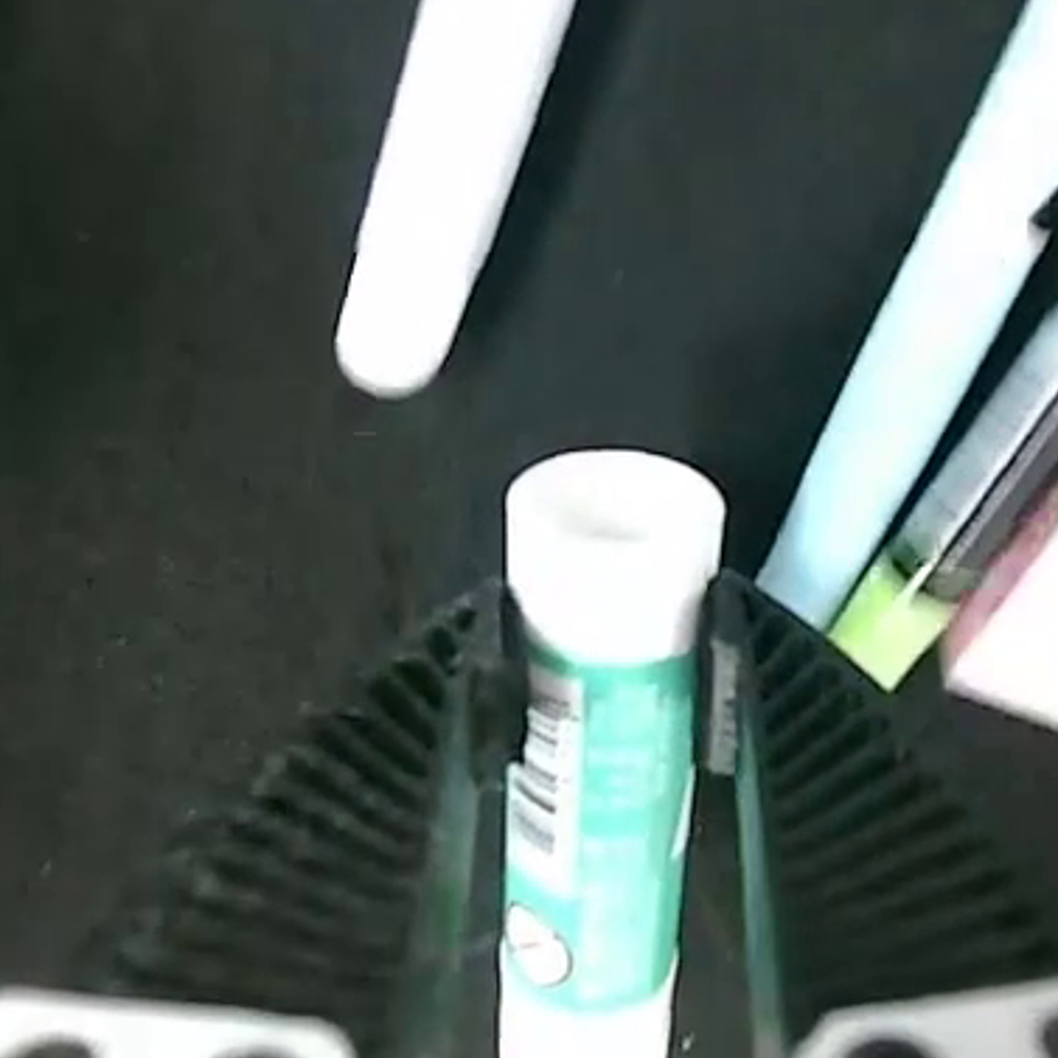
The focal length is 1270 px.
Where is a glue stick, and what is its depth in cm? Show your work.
Location: (613, 531)
Endpoints: (507, 795), (689, 798)
Span in the image = √((689 − 507)² + (798 − 795)²) = 182 px
True span ≈ 1.9 cm
Distance from the camera = focal length × true span ÷ span in the image = 1270 × 1.9 ÷ 182 = 13.3 cm
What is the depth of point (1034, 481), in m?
0.137
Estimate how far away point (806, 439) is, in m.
0.145
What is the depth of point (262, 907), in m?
0.091
